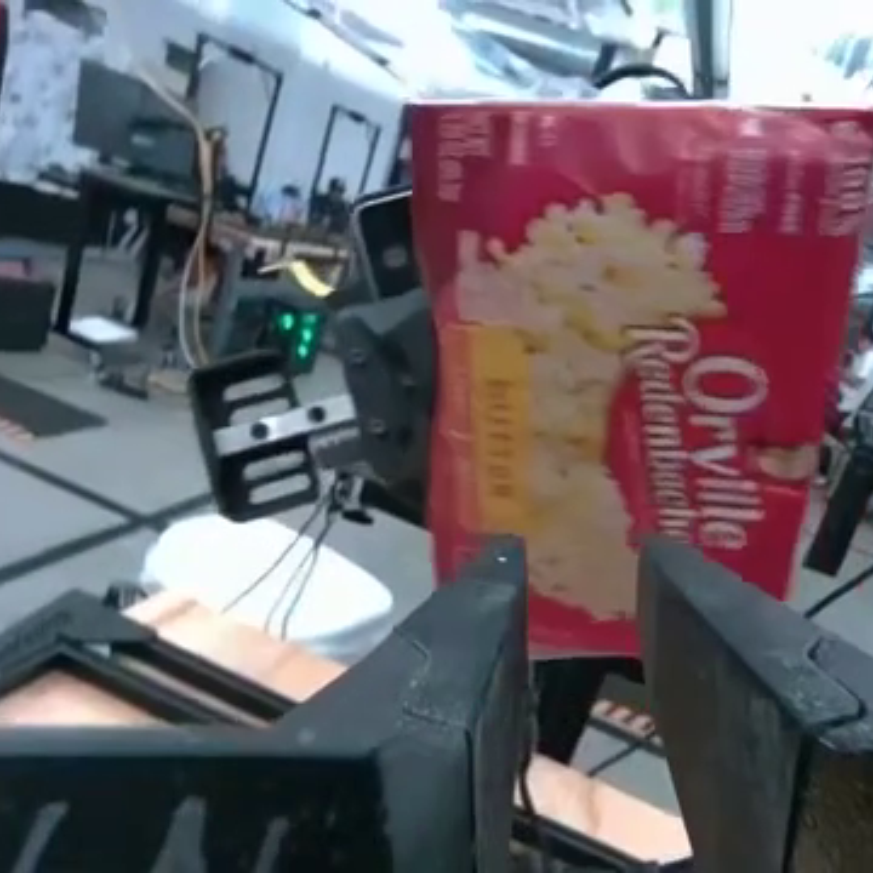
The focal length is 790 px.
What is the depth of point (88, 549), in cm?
242.7
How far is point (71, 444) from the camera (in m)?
3.073
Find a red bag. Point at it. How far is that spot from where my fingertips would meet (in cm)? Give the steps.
Where the fingertips would meet: pixel (587, 581), depth ≈ 11.0 cm
Red bag: pixel (631, 364), depth ≈ 18.1 cm
Ahead = object depth - fingertip depth = 18.1 - 11.0 = 7.1 cm
Right of the fingertips ≈ 1.7 cm
Down from the fingertips ≈ -3.7 cm
Distance = √(ahead² + right² + down²) = √(7.1² + 1.7² + (-3.7)²) = 8.2 cm
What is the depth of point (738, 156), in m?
0.162
